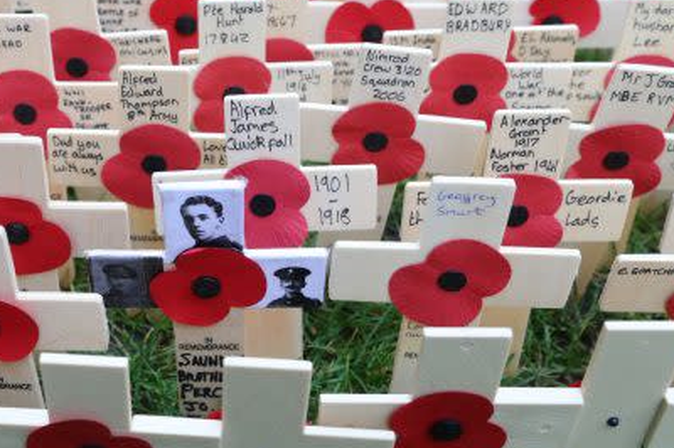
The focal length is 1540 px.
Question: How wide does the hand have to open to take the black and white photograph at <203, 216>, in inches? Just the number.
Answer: 0.9

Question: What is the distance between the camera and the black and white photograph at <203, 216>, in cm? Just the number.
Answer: 45.1

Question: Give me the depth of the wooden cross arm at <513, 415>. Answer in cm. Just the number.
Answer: 45.0

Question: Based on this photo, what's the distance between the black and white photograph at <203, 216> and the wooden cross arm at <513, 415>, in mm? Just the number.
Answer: 108

